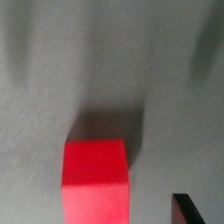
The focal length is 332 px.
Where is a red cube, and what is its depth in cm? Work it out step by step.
Position in the image: (96, 185)
Endpoints: (61, 187), (129, 182)
Size in the image = √((129 − 61)² + (187 − 182)²) = 68 px
Actual size ≈ 3.4 cm
Depth = focal length × actual size ÷ size in the image = 332 × 3.4 ÷ 68 = 16.6 cm
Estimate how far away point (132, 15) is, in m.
0.156
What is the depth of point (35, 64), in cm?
16.7
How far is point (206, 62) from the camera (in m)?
0.169
